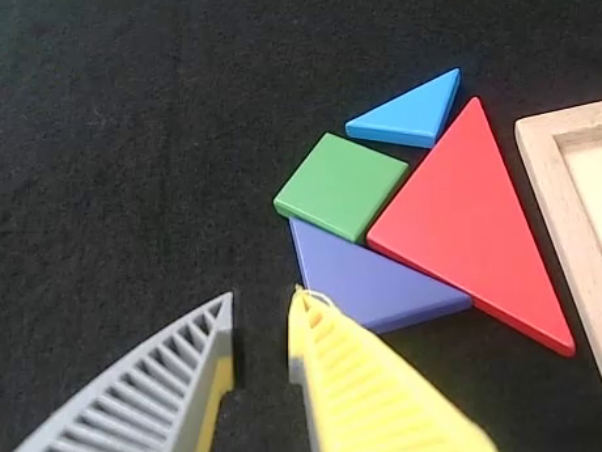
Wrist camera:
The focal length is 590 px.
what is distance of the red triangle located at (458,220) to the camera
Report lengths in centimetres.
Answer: 19.3 cm
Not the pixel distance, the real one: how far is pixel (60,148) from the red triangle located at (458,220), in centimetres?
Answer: 17.8 cm
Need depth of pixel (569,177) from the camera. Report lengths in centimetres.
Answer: 19.5 cm
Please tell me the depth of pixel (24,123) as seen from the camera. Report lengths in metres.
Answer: 0.278 m
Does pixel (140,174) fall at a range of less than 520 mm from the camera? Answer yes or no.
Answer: yes
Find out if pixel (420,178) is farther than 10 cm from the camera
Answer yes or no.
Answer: yes
